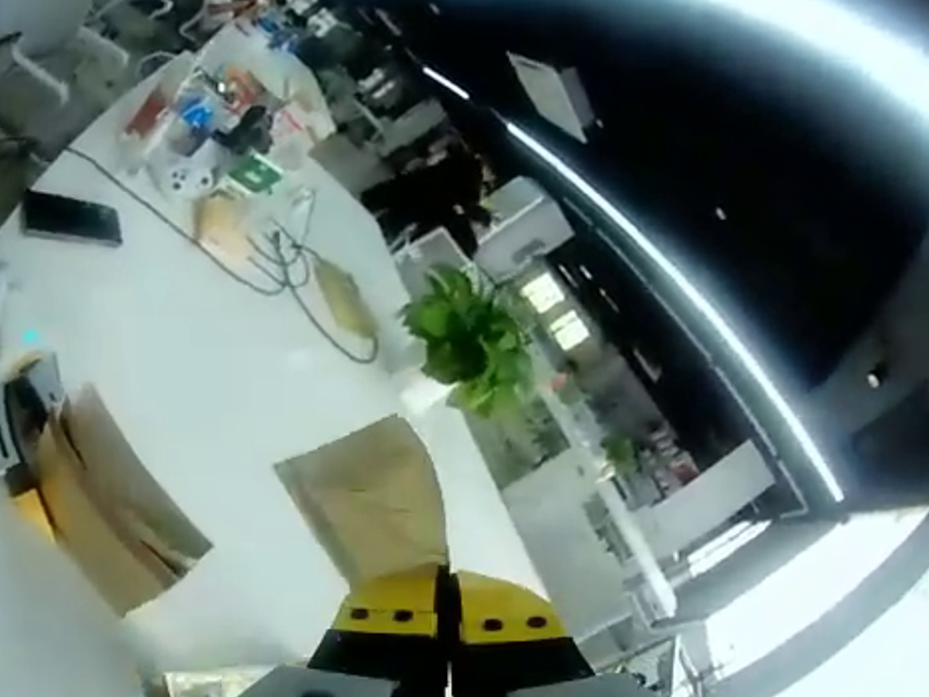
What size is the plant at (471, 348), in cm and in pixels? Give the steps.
Physical span ≈ 33.2 cm
Edge pixels: (437, 266), (497, 408)
Span in the image = √((497 - 437)² + (408 - 266)²) = 154 px
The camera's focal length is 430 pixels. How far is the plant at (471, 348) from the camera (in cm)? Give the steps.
Distance from the camera = focal length · physical span / span in the image = 430 · 33.2 / 154 = 92.7 cm
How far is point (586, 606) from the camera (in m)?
0.986
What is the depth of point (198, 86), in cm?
55.2
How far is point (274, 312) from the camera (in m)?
0.708
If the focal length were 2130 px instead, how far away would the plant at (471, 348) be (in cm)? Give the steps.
Distance from the camera = focal length · physical span / span in the image = 2130 · 33.2 / 154 = 459.2 cm
